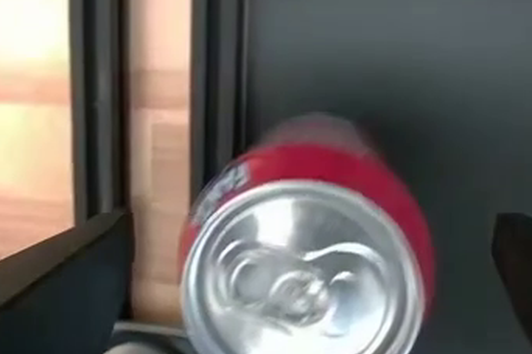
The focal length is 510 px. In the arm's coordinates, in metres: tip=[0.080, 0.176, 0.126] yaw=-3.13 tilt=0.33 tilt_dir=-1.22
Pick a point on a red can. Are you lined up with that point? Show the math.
Red can: at (310, 260)
Where the gripper would land: (314, 235)
Offset right in the picture ≈ -0.001 m
Offset up in the picture ≈ -0.006 m
Picture right, in the arm's axes = (cos(yaw), sin(yaw)) = (cos(-3.13), sin(-3.13)) = (-1.000, -0.012)
Picture up, in the arm's axes = (-sin(yaw), cos(yaw)) = (0.012, -1.000)
Move = offset right × picture right + offset up × picture up = -0.001 × (-1.000, -0.012) + (-0.006) × (0.012, -1.000) = (0.001, 0.006) m
Goal = tip + move = (0.080, 0.176) + (0.001, 0.006) = (0.081, 0.182) m
Length of the move = √(0.001² + 0.006²) = 0.006 m
Lined up (within 0.02 m)? 0.006 < 0.02, so yes
